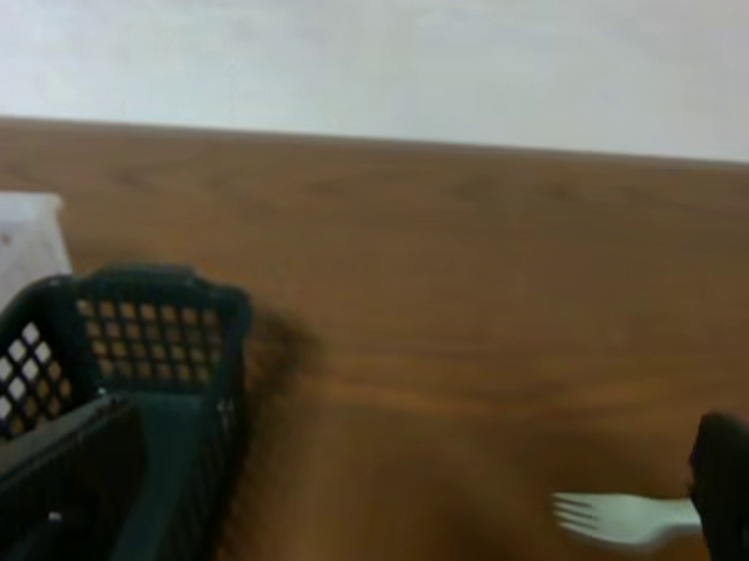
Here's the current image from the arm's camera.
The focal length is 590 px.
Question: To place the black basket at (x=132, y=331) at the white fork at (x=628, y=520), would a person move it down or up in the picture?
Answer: Down.

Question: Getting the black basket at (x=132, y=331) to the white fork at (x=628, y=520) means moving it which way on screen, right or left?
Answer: Right.

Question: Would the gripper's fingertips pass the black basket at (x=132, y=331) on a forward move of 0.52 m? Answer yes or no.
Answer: Yes.

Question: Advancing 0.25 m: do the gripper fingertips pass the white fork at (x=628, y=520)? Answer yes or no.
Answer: Yes.

